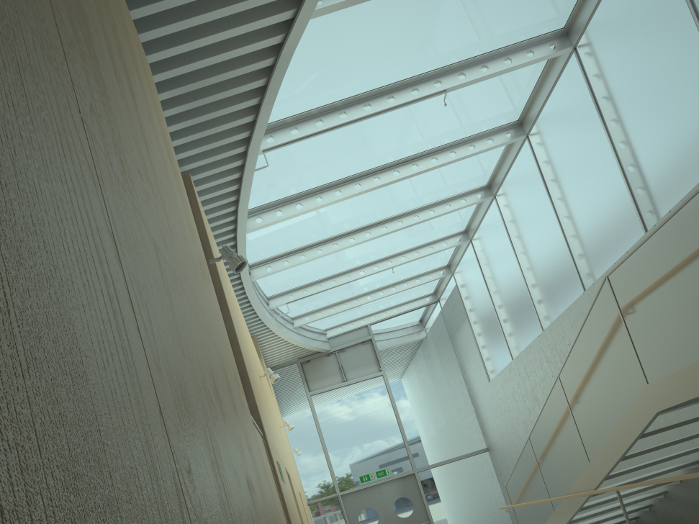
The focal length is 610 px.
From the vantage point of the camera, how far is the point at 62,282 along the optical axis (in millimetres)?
704

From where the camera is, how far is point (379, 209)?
10834 millimetres

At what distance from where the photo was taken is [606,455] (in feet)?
19.3

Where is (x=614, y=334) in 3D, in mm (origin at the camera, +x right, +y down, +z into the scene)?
(2347, 625, 5482)

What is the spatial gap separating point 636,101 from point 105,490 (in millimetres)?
7823

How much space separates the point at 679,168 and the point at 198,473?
6.92 m

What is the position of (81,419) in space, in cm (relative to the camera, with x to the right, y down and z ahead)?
(-27, 15, 59)

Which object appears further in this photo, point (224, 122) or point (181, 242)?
point (224, 122)

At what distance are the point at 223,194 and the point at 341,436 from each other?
8546 millimetres

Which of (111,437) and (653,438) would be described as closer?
(111,437)

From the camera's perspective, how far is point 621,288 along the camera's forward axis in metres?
5.29

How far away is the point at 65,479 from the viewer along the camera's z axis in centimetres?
49

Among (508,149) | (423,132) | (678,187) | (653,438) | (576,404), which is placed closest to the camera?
(576,404)

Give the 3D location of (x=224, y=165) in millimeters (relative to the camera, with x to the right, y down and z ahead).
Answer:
(-1337, -978, 7174)

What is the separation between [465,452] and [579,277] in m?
7.00

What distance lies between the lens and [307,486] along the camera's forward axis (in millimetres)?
14074

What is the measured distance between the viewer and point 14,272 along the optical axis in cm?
57

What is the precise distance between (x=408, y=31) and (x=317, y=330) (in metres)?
8.96

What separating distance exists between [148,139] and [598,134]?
22.9ft

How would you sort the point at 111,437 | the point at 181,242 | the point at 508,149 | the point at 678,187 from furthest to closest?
the point at 508,149 > the point at 678,187 > the point at 181,242 > the point at 111,437

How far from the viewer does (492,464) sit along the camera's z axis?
1447cm

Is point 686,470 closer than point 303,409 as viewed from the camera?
Yes

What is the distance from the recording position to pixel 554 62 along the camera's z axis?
351 inches
